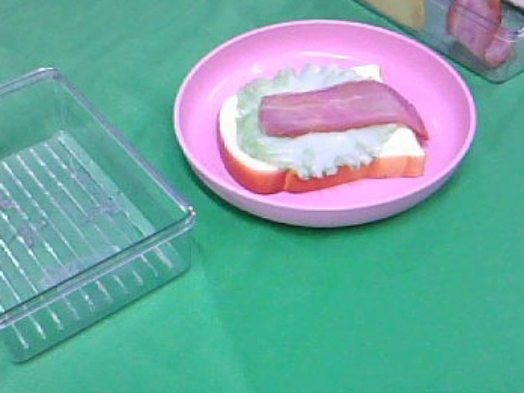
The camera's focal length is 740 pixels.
Suppose another picture is butted against this photo's right edge. Is the bacon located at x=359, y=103 nearer that shared border than the opposite edge? Answer in JSON.
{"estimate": "yes"}
Would the NumPy slice img[:, img.shape[1] // 2:] include the bacon? Answer in JSON.
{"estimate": "yes"}
